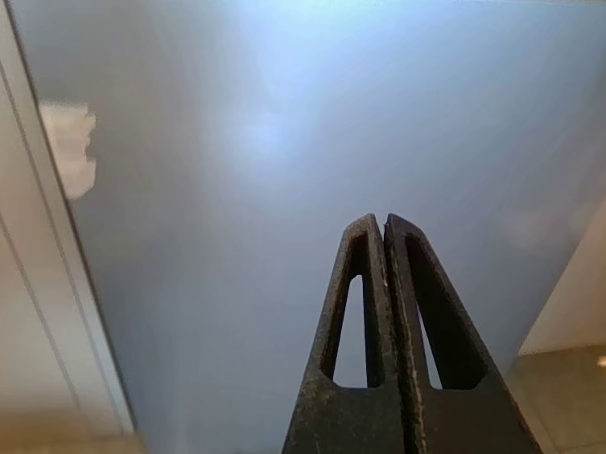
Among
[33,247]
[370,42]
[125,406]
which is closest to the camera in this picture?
[370,42]

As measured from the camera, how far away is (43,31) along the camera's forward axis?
1.277ft

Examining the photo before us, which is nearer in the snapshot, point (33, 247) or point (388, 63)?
point (388, 63)

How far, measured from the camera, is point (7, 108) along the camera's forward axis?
508 mm

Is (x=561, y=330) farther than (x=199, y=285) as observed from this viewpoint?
Yes

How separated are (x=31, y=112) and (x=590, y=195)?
61.0 centimetres

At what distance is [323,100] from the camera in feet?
1.509

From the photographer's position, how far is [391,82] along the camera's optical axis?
459 mm

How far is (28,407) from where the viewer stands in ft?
2.649

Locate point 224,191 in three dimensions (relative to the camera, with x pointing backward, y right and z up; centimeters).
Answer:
(-50.5, -7.4, 3.4)

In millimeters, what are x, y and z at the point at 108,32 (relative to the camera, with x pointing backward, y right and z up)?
(-395, -142, 143)

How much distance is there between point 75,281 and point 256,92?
0.371 m

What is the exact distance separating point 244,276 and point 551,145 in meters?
0.363

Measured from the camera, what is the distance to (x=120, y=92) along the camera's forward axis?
427 mm

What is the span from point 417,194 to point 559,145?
162mm

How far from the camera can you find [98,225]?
507 millimetres

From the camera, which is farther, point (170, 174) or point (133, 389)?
point (133, 389)

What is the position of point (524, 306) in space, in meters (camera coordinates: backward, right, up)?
(-0.724, 0.320, -0.115)

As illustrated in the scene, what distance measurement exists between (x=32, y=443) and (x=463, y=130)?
33.35 inches

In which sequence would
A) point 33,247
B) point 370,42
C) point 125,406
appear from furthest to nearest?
1. point 125,406
2. point 33,247
3. point 370,42

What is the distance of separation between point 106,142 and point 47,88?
0.060 metres

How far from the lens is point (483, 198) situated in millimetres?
569

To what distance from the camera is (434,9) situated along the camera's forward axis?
0.422m
